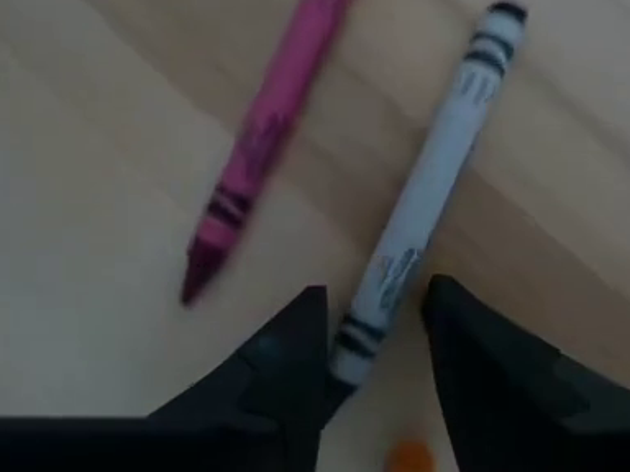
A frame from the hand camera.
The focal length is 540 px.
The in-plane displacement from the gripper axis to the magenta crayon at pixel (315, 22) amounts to 1.3 centimeters to the left and 5.4 centimeters up.
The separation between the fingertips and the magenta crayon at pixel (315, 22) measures 6.0 centimeters.
